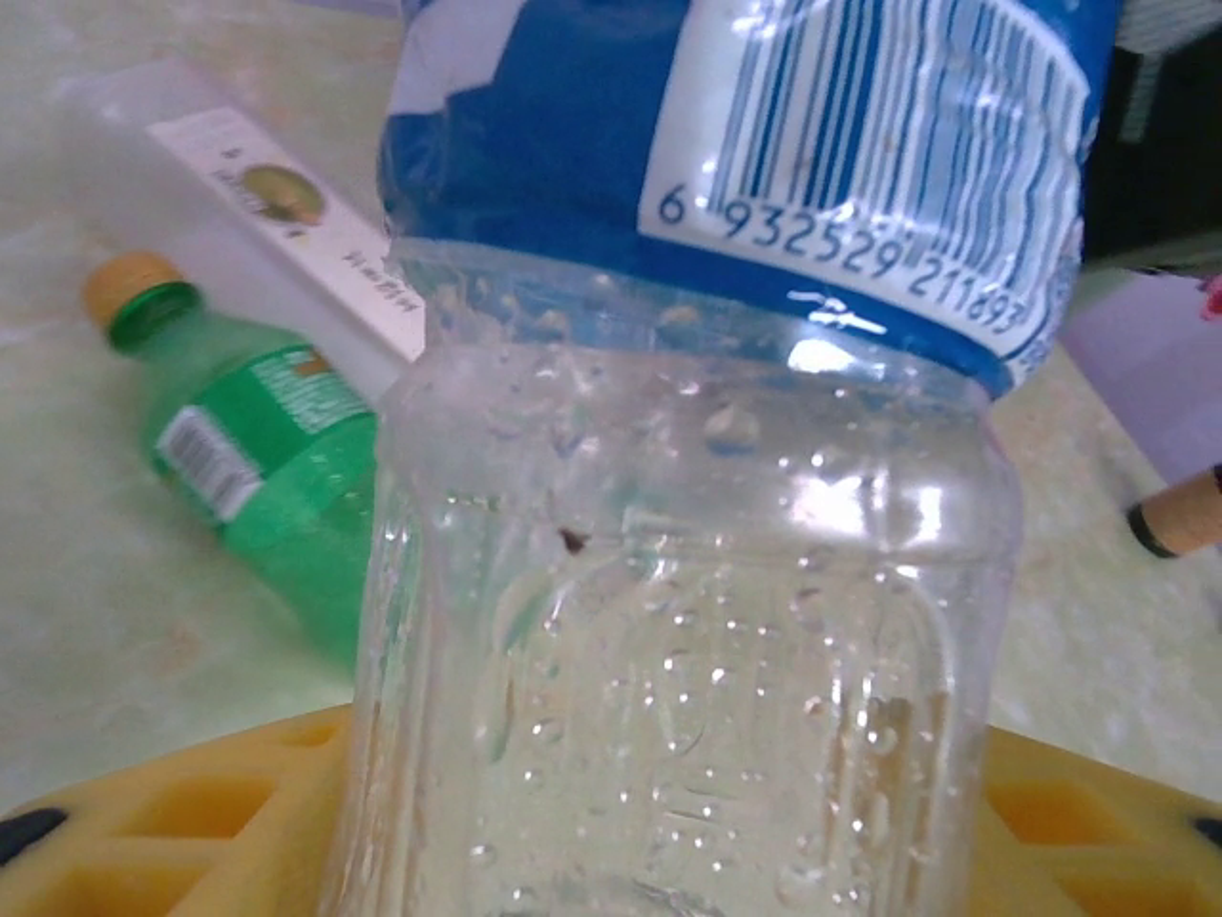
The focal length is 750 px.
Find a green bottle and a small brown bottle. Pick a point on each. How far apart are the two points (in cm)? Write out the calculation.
Green bottle: at (256, 430), depth: about 20.7 cm
Small brown bottle: at (1173, 524), depth: about 49.6 cm
Difference across the image: about 47.7 cm
Depth difference = 49.6 - 20.7 = 28.9 cm
Straight-line distance = sqrt(difference across the image^2 + depth difference^2) = sqrt(47.7^2 + 28.9^2) = 55.8 cm
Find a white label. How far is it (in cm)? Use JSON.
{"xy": [218, 144], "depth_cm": 25.2}
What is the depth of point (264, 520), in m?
0.205
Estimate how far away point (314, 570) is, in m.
0.205
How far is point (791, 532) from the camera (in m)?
0.060
